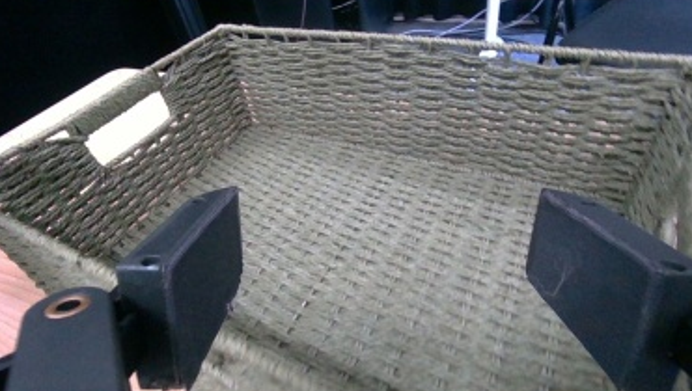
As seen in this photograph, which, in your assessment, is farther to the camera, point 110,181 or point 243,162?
point 243,162

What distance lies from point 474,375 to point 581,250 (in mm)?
182

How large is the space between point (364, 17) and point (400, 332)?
156.1cm

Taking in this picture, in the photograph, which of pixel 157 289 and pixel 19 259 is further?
pixel 19 259

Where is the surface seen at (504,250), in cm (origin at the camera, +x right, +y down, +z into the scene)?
(11.5, 4.0, 29.3)

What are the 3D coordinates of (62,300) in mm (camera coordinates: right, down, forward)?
(-44, 16, 62)

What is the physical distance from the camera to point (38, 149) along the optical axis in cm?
28.4

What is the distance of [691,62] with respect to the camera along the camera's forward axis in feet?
0.760

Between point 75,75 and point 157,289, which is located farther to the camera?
point 75,75

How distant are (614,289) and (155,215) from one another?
0.377 meters

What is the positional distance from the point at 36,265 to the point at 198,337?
233mm

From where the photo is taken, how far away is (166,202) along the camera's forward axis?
1.267 feet

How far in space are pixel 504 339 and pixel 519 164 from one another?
14.8 cm

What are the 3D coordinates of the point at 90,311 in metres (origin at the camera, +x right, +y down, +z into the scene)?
(-0.038, 0.017, 0.060)

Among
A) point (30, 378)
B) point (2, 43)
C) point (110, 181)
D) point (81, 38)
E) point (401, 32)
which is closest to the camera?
point (30, 378)

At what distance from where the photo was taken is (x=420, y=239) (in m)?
0.314

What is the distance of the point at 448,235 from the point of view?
312 mm

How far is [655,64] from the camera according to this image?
243mm

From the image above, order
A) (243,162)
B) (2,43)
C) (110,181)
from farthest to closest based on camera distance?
(2,43), (243,162), (110,181)

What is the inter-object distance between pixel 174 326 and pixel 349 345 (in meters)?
0.210

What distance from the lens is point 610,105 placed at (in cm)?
26.7

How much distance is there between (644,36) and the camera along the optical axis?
82.8cm

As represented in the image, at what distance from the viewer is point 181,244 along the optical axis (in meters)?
0.070
